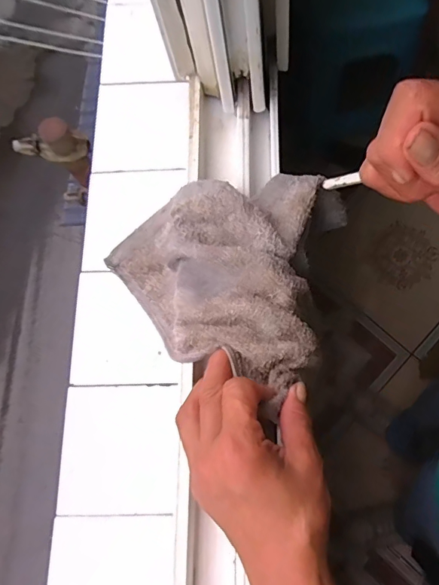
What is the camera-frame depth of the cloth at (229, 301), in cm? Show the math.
Opposite edges: (274, 177), (273, 422)
Actual span across the line of sight: about 19.7 cm
Span in pixels = sqrt((274 - 273)^2 + (422 - 177)^2) = 245 px
Focal length: about 450 px
Distance = focal length * actual span / span in pixels = 450 * 19.7 / 245 = 36.2 cm
